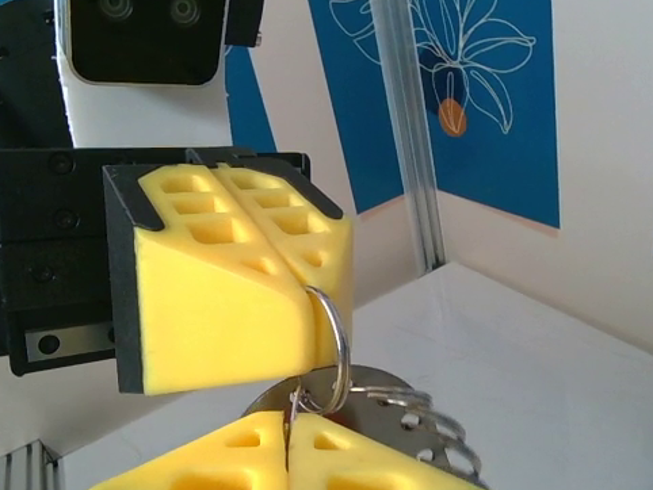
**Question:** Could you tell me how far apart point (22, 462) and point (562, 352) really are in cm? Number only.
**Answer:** 75.6

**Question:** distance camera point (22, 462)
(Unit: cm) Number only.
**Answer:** 72.0

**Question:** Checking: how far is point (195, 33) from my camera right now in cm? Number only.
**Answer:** 14.4

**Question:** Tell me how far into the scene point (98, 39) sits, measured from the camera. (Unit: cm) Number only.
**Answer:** 13.2

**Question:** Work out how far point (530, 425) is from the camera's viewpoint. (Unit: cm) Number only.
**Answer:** 61.2

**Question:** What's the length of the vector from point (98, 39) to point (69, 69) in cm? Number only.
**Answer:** 1.1

